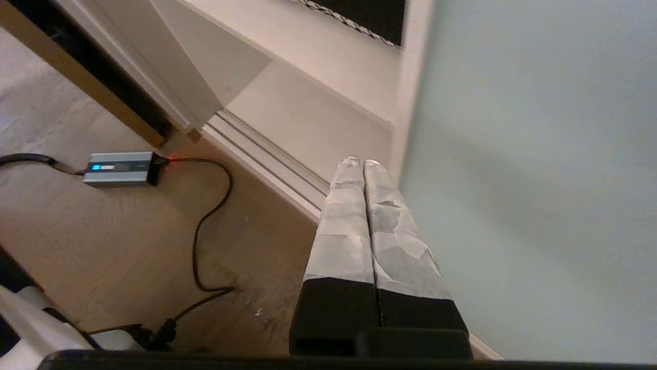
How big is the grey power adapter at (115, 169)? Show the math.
Actual size ~ 23.2 cm
Endpoints: (85, 171), (160, 168)
Size in pixels = sqrt((160 - 85)**2 + (171 - 168)**2) = 75 px
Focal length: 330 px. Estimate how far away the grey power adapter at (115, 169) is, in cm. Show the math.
Distance = focal length * actual size / size in pixels = 330 * 23.2 / 75 = 102.1 cm
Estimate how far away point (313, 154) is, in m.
0.954
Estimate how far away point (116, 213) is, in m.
1.026
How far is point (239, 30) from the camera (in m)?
0.528
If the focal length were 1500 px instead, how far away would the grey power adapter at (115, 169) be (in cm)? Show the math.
Distance = focal length * actual size / size in pixels = 1500 * 23.2 / 75 = 464.0 cm
